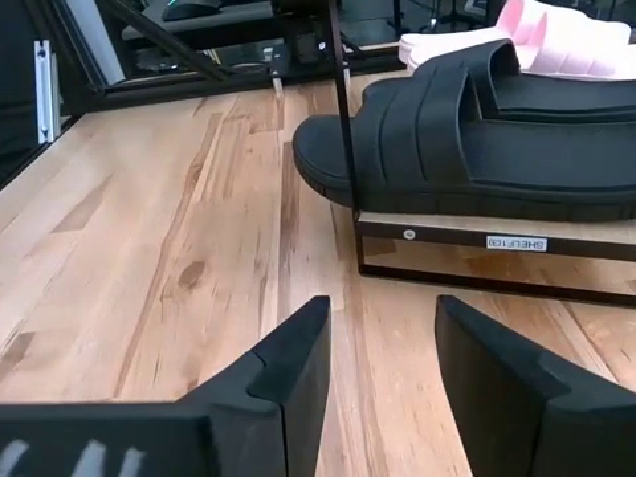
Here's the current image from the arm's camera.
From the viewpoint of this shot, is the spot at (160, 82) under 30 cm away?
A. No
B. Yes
A.
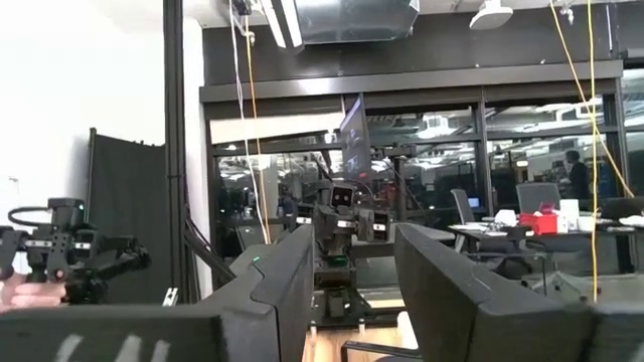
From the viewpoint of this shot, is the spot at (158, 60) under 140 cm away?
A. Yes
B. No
B.
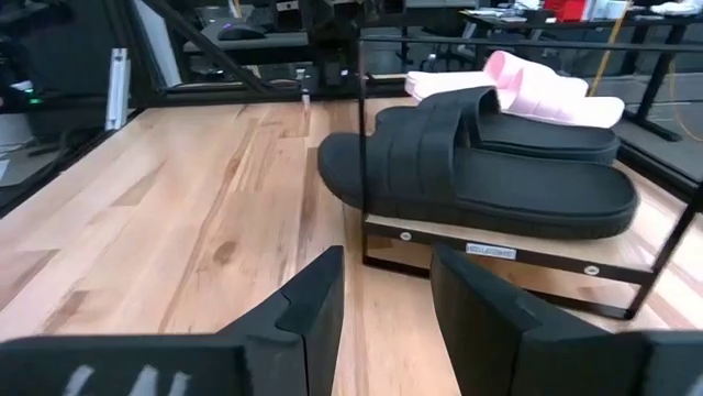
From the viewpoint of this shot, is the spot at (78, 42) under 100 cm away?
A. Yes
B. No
A.
